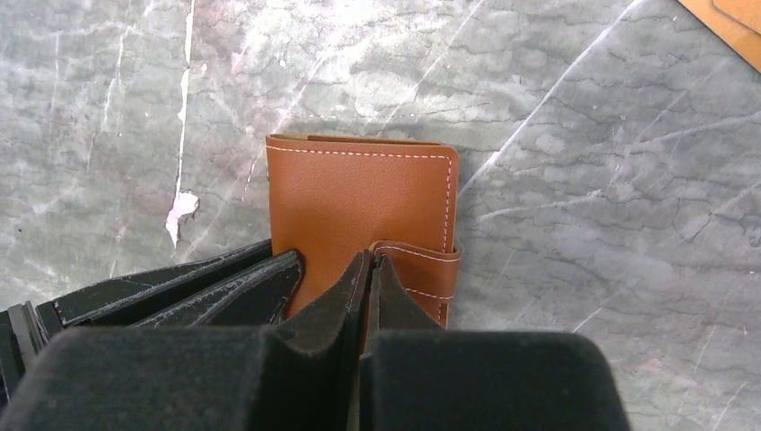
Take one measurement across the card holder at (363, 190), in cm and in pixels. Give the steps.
True span ≈ 7.8 cm
Edge pixels: (271, 225), (453, 234)
Span in pixels = √((453 - 271)² + (234 - 225)²) = 182 px
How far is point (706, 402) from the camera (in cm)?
16.4
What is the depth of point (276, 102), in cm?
16.3
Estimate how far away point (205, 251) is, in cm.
19.6
